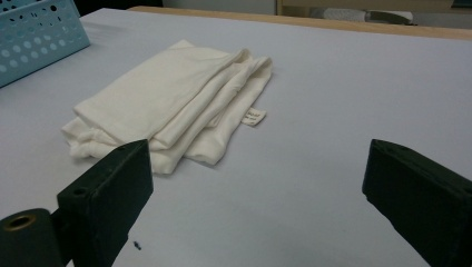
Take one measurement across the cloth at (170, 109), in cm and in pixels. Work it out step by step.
Actual size ≈ 19.9 cm
Edges: (87, 156), (263, 58)
Apparent size = √((263 − 87)² + (156 − 58)²) = 201 px
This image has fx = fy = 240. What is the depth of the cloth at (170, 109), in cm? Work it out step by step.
Depth = focal length × actual size / apparent size = 240 × 19.9 / 201 = 23.8 cm
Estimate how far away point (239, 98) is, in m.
0.254
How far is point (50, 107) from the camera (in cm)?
29.0
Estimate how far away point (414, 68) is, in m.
0.261
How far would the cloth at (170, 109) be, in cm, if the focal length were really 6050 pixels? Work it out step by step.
Depth = focal length × actual size / apparent size = 6050 × 19.9 / 201 = 599.0 cm
